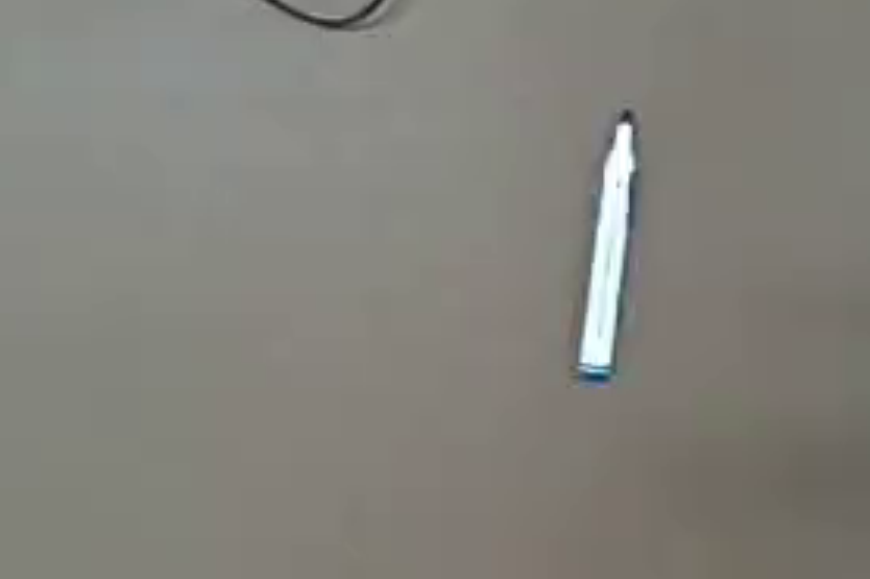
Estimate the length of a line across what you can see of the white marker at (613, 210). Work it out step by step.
Actual span ≈ 13.7 cm
Edges: (593, 381), (625, 113)
Apparent span = √((625 − 593)² + (381 − 113)²) = 270 px
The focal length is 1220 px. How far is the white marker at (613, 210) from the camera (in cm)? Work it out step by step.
Distance = focal length × actual span / apparent span = 1220 × 13.7 / 270 = 61.9 cm
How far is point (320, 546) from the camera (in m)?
0.653
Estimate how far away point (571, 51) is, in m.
0.616
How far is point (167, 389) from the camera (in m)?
0.652
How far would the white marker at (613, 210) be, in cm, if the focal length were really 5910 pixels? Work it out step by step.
Distance = focal length × actual span / apparent span = 5910 × 13.7 / 270 = 299.9 cm
